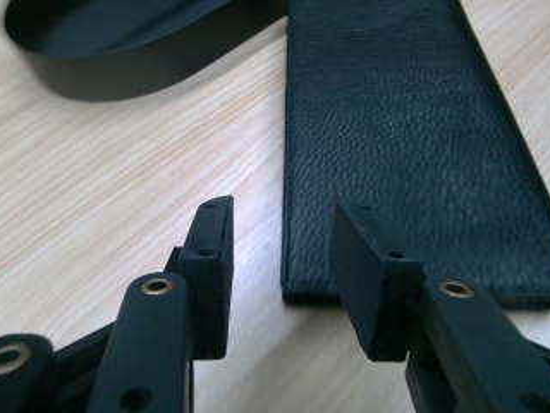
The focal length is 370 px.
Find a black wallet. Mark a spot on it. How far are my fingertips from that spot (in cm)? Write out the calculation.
Where the fingertips would meet: at (279, 231), depth ≈ 11.4 cm
Black wallet: at (406, 143), depth ≈ 16.1 cm
Forward = object depth − fingertip depth = 16.1 − 11.4 = 4.7 cm
Right of the fingertips ≈ 5.9 cm
Down from the fingertips ≈ -3.5 cm
Straight-line distance = √(forward² + right² + down²) = √(4.7² + 5.9² + (-3.5)²) = 8.3 cm
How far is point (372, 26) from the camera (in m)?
0.20
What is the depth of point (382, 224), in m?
0.09
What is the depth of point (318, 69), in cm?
19.2
